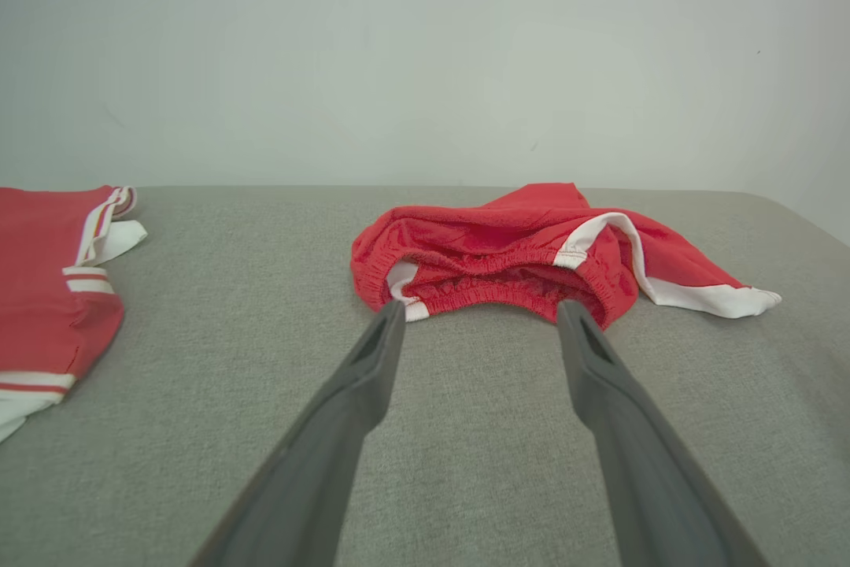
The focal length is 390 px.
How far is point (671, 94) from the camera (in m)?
0.646
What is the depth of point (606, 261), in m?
0.280
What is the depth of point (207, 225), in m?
0.325
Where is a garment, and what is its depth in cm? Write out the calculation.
Pixel: (530, 250)
Edges: (352, 247), (709, 260)
Span in the image = sqrt((709 - 352)^2 + (260 - 247)^2) = 357 px
True span: about 28.1 cm
Depth = focal length * true span / span in the image = 390 * 28.1 / 357 = 30.7 cm
